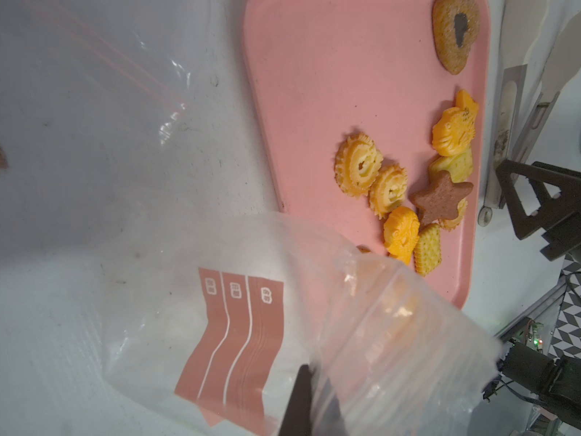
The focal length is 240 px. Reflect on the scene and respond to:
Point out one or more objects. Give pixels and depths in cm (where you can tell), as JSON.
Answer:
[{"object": "clear resealable bag", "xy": [365, 321]}, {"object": "brown star", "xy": [441, 201], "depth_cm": 23.0}]

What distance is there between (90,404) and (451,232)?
340 mm

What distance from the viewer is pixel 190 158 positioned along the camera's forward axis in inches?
5.44

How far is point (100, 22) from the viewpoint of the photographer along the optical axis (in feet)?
0.368

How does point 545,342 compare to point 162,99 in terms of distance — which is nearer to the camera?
point 162,99

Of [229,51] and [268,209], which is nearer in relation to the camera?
[229,51]

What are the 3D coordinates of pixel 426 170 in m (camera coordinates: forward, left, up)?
(0.235, -0.132, 0.042)

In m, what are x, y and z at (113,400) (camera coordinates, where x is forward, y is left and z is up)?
(0.142, 0.105, -0.102)

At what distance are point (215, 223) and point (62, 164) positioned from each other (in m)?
0.073

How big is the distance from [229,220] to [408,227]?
152mm

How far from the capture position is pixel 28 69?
0.344 feet

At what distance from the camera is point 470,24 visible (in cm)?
20.8

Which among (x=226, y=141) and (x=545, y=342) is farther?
(x=545, y=342)

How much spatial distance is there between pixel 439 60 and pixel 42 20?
257 mm

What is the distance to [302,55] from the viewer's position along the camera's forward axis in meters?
0.155

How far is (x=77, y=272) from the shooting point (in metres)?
0.124

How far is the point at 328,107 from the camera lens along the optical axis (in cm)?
17.1

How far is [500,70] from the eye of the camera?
0.262m
